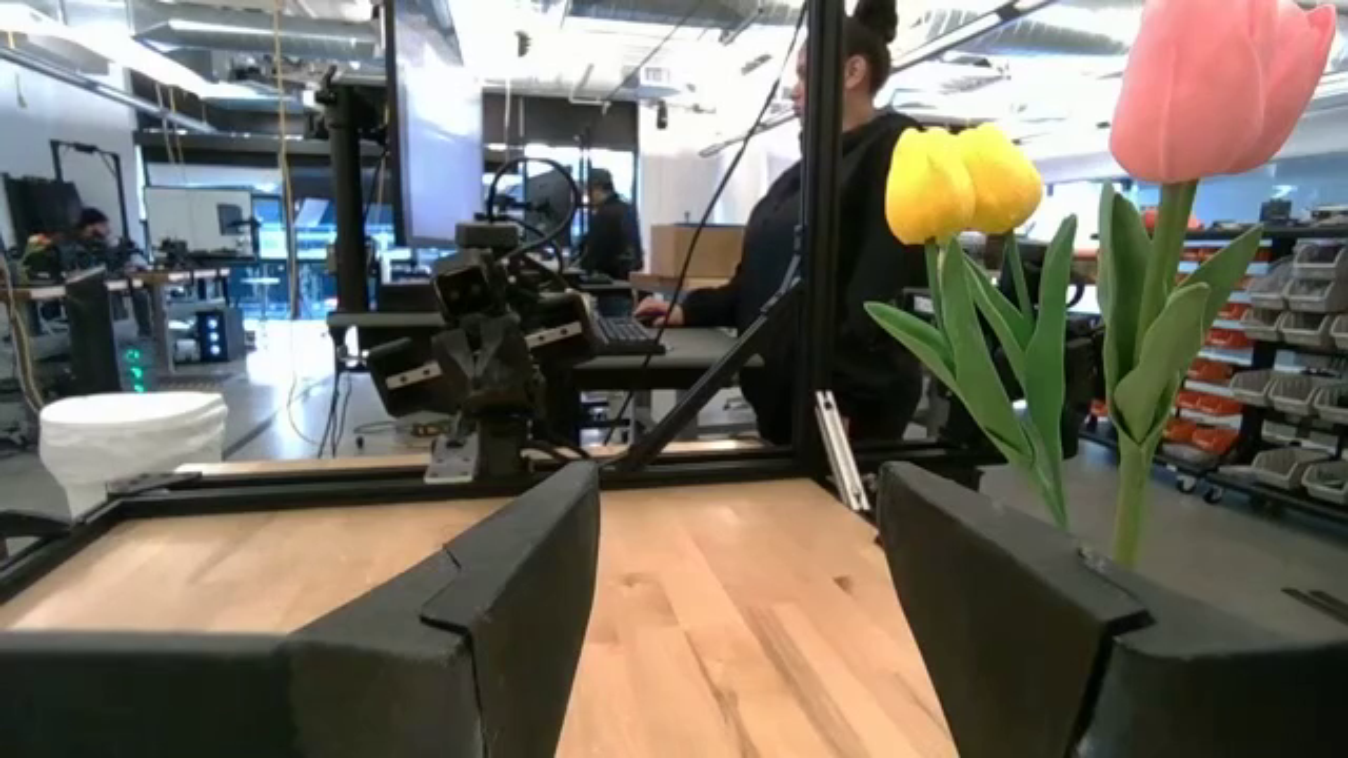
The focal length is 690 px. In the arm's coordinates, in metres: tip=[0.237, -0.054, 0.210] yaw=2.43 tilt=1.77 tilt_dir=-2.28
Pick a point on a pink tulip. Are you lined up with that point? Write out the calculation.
Pink tulip: pixel (1228, 55)
Spot straight below the gripper: below the image
Gap right in the image ~ 0.114 m
Gap up in the image ~ 0.059 m
Image right, in the arm's axes = (cos(yaw), sin(yaw)) = (cos(2.43), sin(2.43)) = (-0.757, 0.653)
Image up, in the arm's axes = (-sin(yaw), cos(yaw)) = (-0.653, -0.757)
Move = gap right * image right + gap up * image up = 0.114 * (-0.757, 0.653) + 0.059 * (-0.653, -0.757) = (-0.125, 0.030) m
New position = tip + move = (0.237, -0.054) + (-0.125, 0.030) = (0.112, -0.024) m
Distance to move = sqrt((-0.125)**2 + 0.030**2) = 0.129 m
Lined up (within 0.02 m)? 0.129 >= 0.02, so no
